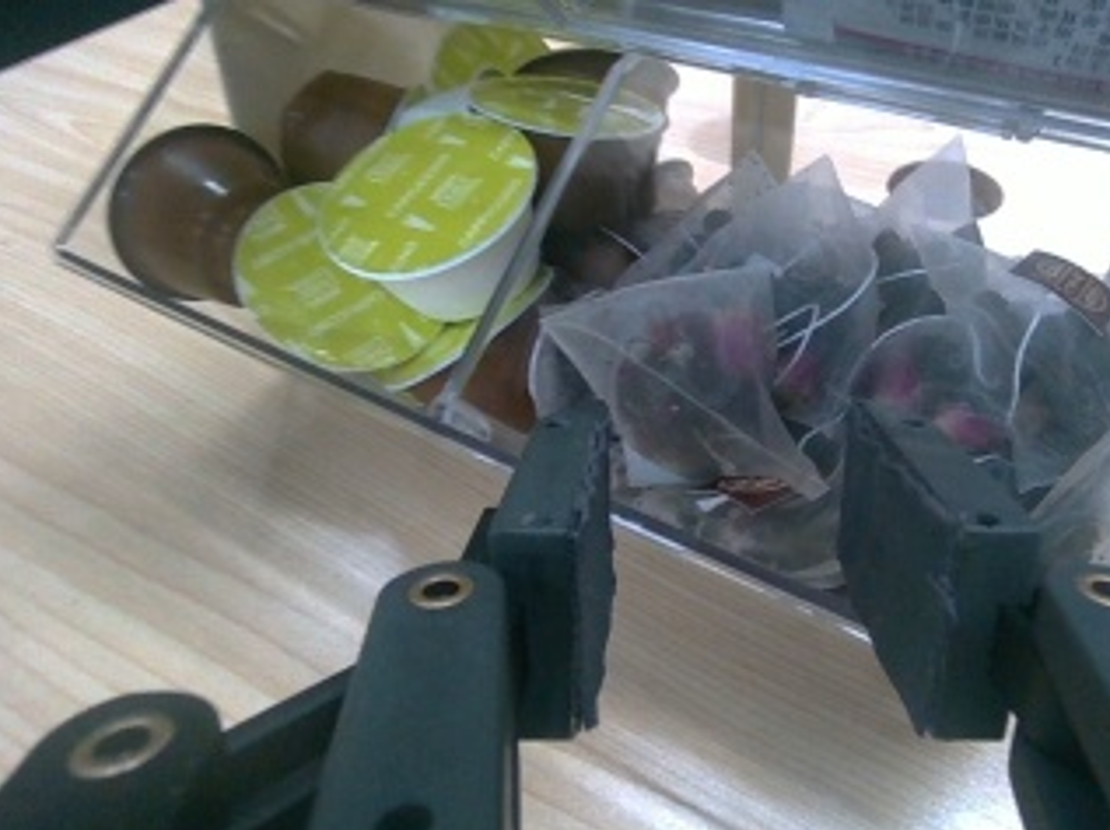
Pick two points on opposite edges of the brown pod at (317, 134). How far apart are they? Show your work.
True size ≈ 3.6 cm
Edges: (287, 165), (371, 81)
Apparent size = sqrt((371 - 287)^2 + (165 - 81)^2) = 119 px
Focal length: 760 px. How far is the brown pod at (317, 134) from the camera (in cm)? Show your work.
Depth = focal length * true size / apparent size = 760 * 3.6 / 119 = 23.0 cm
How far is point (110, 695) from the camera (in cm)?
19.8
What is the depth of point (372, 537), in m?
0.228
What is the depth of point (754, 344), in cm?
15.6
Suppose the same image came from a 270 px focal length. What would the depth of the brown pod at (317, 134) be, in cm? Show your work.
Depth = focal length * true size / apparent size = 270 * 3.6 / 119 = 8.2 cm
